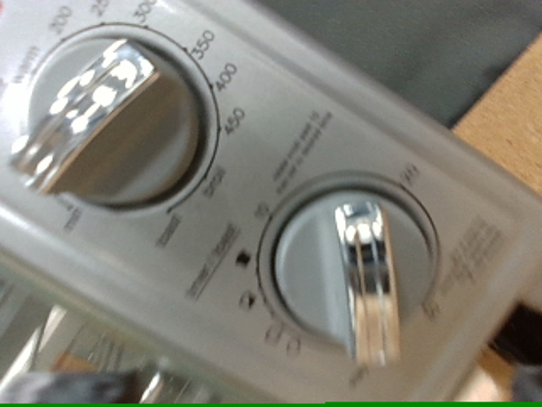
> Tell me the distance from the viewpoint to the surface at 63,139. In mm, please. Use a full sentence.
From the viewpoint of this photo, the surface at 63,139 is 94 mm away.
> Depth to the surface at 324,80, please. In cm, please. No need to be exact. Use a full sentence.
In this image, the depth of the surface at 324,80 is roughly 11 cm.
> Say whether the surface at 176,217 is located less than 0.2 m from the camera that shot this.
yes
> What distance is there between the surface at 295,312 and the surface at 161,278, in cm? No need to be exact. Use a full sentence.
The direct distance between the surface at 295,312 and the surface at 161,278 works out to 3 cm.
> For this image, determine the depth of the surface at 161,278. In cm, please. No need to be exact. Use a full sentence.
From the viewpoint of this photo, the surface at 161,278 is 12 cm away.
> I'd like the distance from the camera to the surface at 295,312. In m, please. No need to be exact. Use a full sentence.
In camera coordinates, the surface at 295,312 has a depth of 0.12 m.
